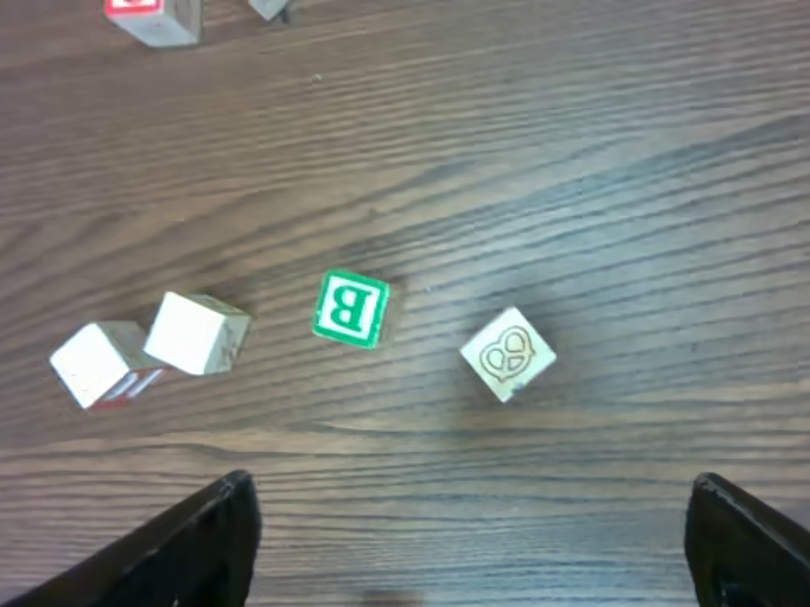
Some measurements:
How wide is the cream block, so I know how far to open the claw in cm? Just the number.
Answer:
3
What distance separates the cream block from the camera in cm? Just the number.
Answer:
23
